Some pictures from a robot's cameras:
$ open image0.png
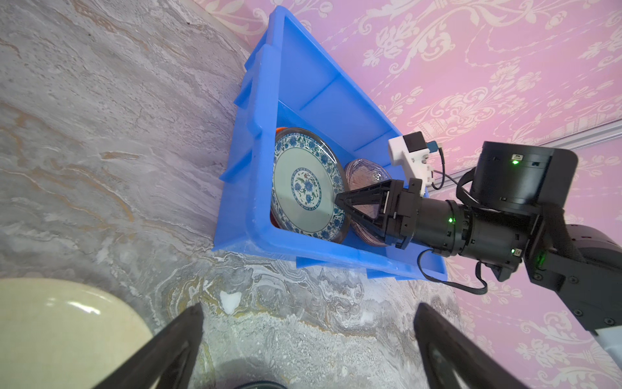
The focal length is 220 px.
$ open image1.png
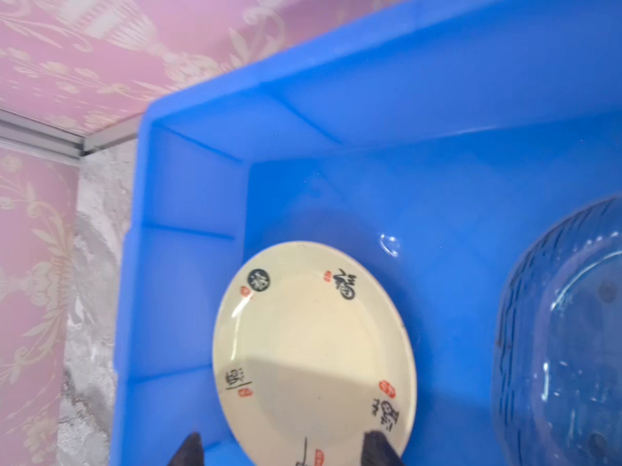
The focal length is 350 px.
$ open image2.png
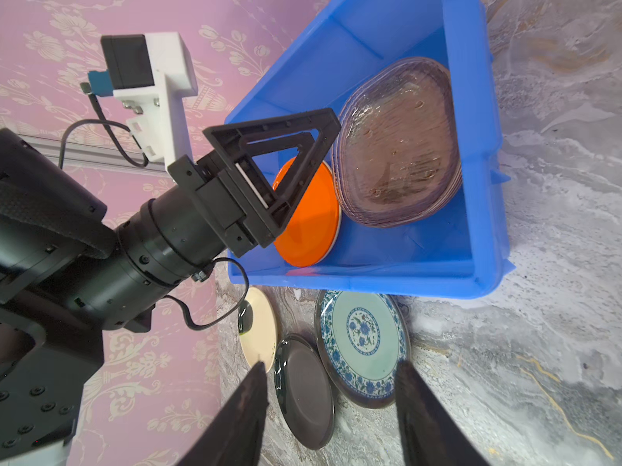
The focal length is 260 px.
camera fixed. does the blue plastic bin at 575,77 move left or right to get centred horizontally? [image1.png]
left
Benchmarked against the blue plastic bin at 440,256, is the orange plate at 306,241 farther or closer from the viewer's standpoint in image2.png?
farther
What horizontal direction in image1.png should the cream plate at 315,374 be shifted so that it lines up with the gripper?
left
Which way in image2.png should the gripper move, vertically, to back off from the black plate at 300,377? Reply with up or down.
up
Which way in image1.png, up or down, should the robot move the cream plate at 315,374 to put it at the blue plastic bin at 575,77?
up
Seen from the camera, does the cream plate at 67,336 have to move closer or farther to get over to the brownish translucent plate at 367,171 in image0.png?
farther
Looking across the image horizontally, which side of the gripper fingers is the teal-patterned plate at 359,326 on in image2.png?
right
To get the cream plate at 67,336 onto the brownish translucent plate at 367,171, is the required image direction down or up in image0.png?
up
